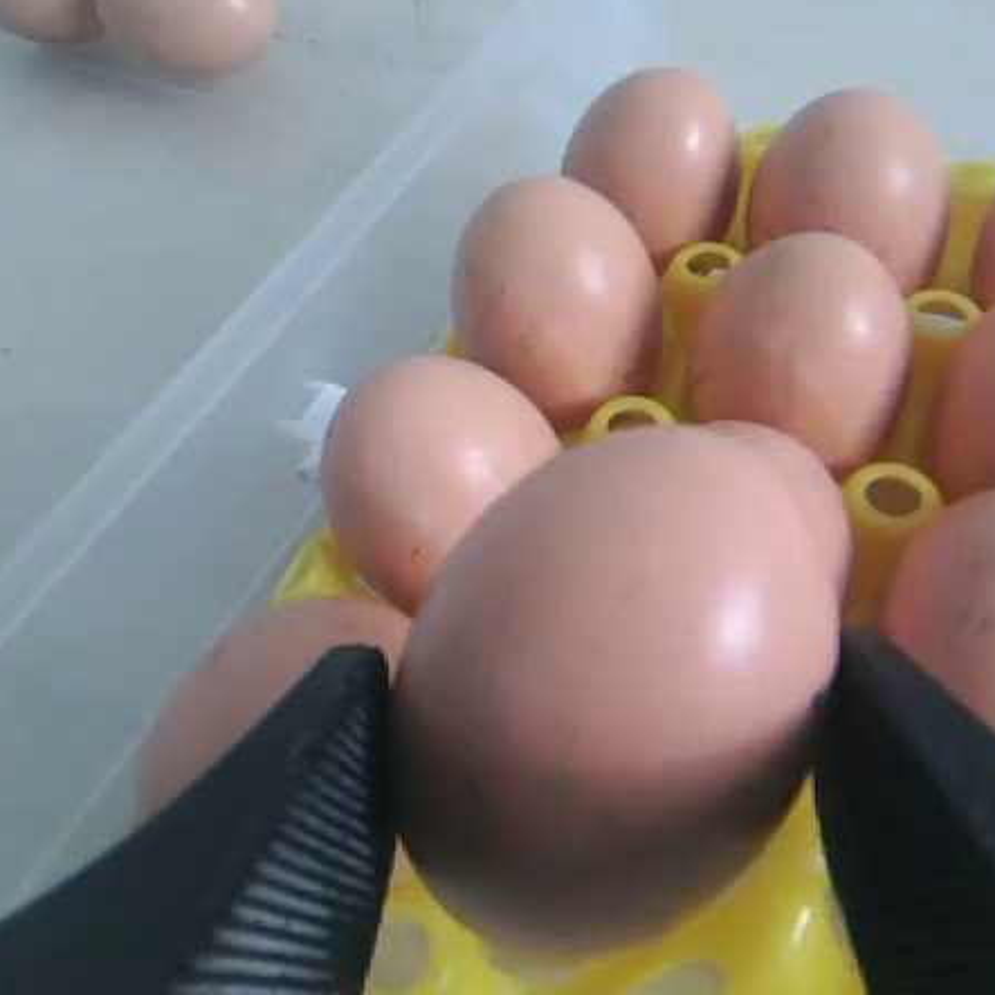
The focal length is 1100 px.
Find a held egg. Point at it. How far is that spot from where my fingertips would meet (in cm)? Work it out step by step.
Where the fingertips would meet: pixel (600, 724), depth ≈ 12.0 cm
Held egg: pixel (614, 668), depth ≈ 9.6 cm
Forward = object depth - fingertip depth = 9.6 - 12.0 = -2.4 cm
Right of the fingertips ≈ 0.1 cm
Down from the fingertips ≈ -1.2 cm
Straight-line distance = √(forward² + right² + down²) = √((-2.4)² + 0.1² + (-1.2)²) = 2.7 cm
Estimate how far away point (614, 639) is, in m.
0.097
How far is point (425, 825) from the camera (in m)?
0.106
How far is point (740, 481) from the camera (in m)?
0.107
